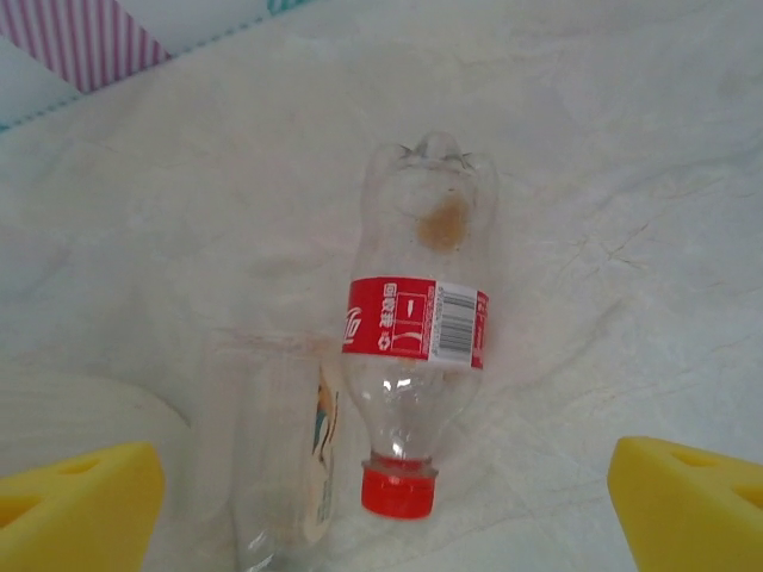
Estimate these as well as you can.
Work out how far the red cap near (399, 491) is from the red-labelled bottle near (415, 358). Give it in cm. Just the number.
5.5
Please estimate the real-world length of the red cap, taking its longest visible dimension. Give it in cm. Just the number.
2.9
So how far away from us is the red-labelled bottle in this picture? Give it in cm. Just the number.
17.8
